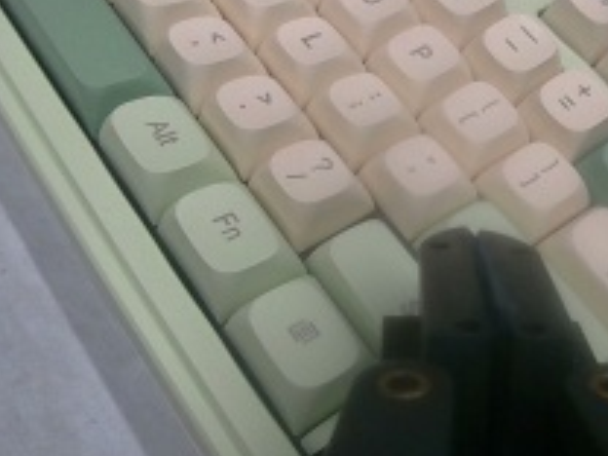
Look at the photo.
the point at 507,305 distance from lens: 7.6 cm
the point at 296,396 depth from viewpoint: 9.8 cm
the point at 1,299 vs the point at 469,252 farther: the point at 1,299
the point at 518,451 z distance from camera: 7.0 cm
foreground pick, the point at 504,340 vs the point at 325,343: the point at 504,340
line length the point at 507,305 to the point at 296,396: 3.8 cm
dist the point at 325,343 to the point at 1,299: 7.0 cm
